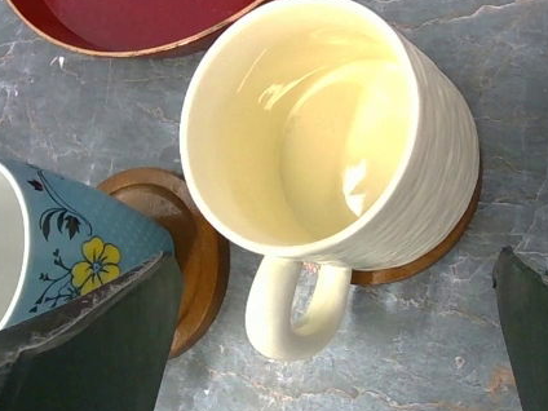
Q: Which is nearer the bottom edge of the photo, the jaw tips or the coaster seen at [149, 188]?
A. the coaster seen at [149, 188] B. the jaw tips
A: B
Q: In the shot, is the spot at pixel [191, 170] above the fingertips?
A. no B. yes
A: B
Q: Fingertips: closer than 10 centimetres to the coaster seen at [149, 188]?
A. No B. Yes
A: A
